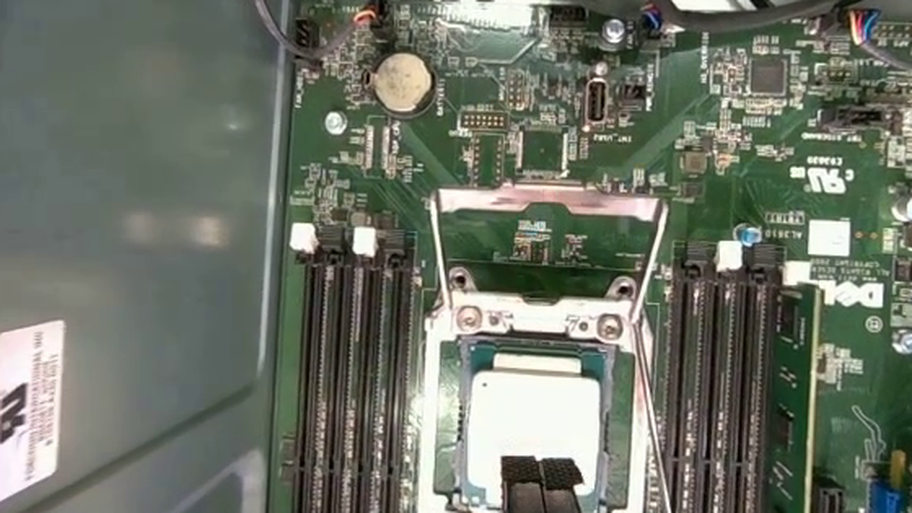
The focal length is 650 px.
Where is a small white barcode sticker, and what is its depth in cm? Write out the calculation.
Pixel: (28, 352)
Edge pixels: (20, 491), (30, 327)
Apparent span = √((30 − 20)² + (491 − 327)²) = 164 px
Actual span ≈ 3.0 cm
Depth = focal length × actual span ÷ apparent span = 650 × 3.0 ÷ 164 = 11.9 cm
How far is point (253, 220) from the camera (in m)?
0.21
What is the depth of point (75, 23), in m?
0.12
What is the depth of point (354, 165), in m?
0.23
